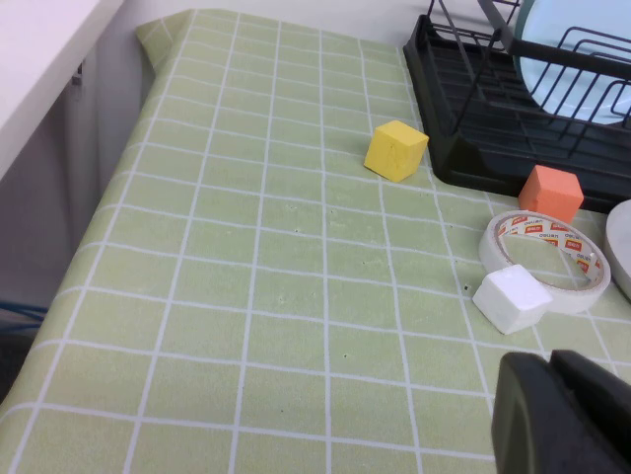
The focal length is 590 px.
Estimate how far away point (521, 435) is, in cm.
9.5
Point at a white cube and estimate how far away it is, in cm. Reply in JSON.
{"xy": [511, 298], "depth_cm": 38.5}
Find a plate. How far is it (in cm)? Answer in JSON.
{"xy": [544, 20], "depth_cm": 61.6}
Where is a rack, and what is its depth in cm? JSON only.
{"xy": [487, 128], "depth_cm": 60.8}
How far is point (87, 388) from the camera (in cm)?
30.3
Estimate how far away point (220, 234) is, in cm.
41.7
